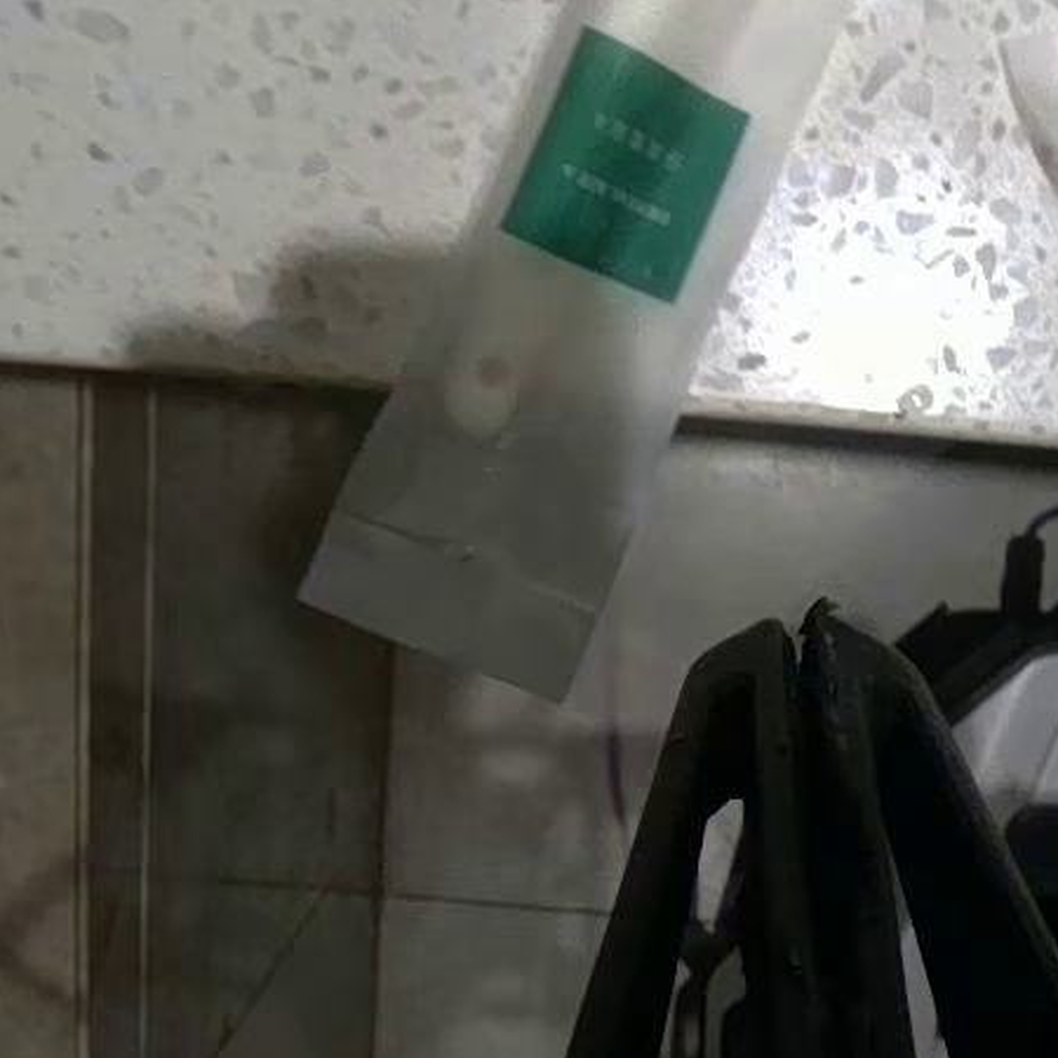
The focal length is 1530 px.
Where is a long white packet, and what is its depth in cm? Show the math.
Pixel: (497, 487)
Opposite edges: (482, 195), (723, 295)
Span in pixels = √((723 − 482)² + (295 − 195)²) = 261 px
Physical span ≈ 3.6 cm
Distance from the camera = focal length × physical span / span in pixels = 1530 × 3.6 / 261 = 21.1 cm
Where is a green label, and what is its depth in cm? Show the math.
Pixel: (643, 135)
Opposite edges: (585, 269), (669, 72)
Span in pixels = √((669 − 585)² + (269 − 72)²) = 214 px
Physical span ≈ 2.8 cm
Distance from the camera = focal length × physical span / span in pixels = 1530 × 2.8 / 214 = 20.0 cm
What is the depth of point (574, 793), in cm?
108.2
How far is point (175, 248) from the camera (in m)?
0.217
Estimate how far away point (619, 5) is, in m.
0.203
